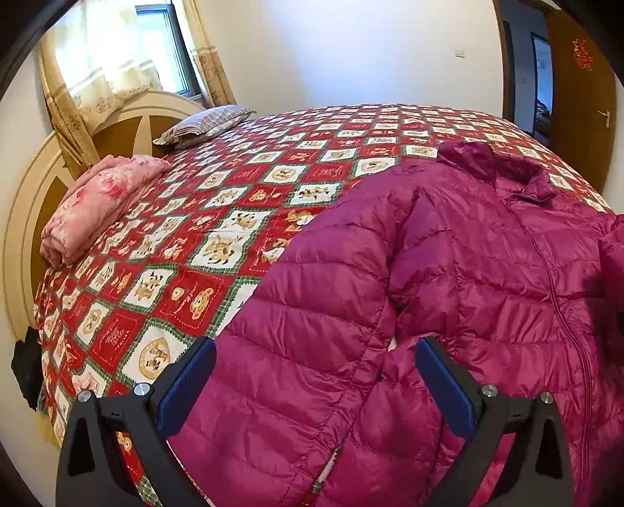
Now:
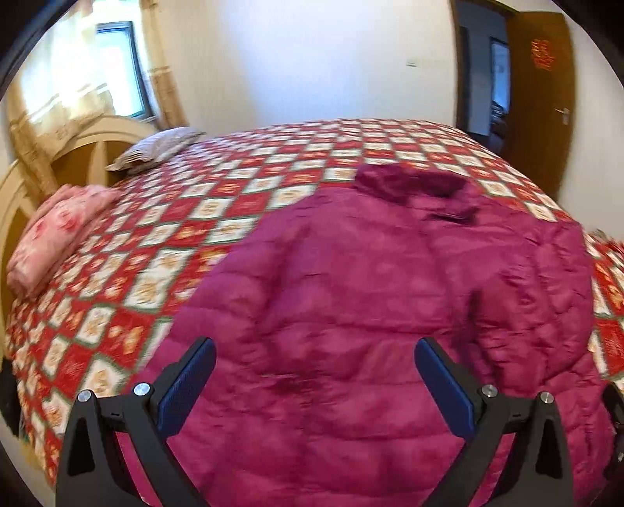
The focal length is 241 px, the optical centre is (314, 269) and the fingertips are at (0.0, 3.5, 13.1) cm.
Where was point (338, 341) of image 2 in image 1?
[476, 297]
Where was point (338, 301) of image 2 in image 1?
[468, 259]
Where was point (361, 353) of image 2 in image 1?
[496, 311]
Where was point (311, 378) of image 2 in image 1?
[455, 336]
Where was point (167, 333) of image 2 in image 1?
[251, 294]
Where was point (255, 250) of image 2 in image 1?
[369, 205]
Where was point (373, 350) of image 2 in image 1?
[502, 309]
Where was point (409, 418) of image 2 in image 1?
[534, 380]
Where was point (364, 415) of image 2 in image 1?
[505, 373]
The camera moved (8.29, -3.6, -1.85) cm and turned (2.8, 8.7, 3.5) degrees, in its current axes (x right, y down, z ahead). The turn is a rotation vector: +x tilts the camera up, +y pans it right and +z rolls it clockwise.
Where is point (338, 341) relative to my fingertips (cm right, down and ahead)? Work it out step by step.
Match in image 1: (476, 297)
Lens distortion: too large to triangulate
Estimated depth: about 18.9 cm
Right of the camera: about 2.0 cm
Down from the camera: about 5.9 cm
From the fingertips = (right, down, depth) - fingertips = (2.0, 5.9, 18.9) - (0.0, 3.5, 13.1) = (2.0, 2.4, 5.8) cm
Would closing now pinch that exact spot? no
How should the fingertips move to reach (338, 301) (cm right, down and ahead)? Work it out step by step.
Match in image 1: (468, 259)
Lens distortion: too large to triangulate
Estimated depth: about 21.5 cm
Right of the camera = (x - centre x) * depth / focal length = (338 - 314) * 21.5 / 241 = 2.1 cm
Down from the camera = (y - centre y) * depth / focal length = (301 - 269) * 21.5 / 241 = 2.9 cm
From the fingertips = (right, down, depth) - fingertips = (2.1, 2.9, 21.5) - (0.0, 3.5, 13.1) = (2.1, -0.6, 8.4) cm
Would closing now pinch that exact spot? no
